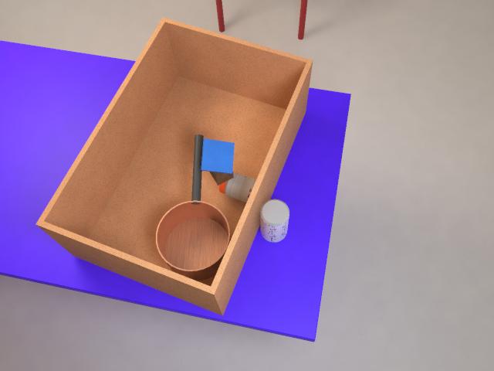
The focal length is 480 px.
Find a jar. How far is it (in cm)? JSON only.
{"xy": [238, 187], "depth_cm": 118.3}
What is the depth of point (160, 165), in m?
1.283
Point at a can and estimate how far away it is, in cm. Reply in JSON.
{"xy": [274, 220], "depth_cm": 107.9}
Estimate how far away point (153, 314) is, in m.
1.741
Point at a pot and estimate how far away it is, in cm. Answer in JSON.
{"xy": [194, 231], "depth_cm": 119.6}
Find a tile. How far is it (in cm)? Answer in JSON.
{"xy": [218, 156], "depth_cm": 114.0}
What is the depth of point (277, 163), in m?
1.146
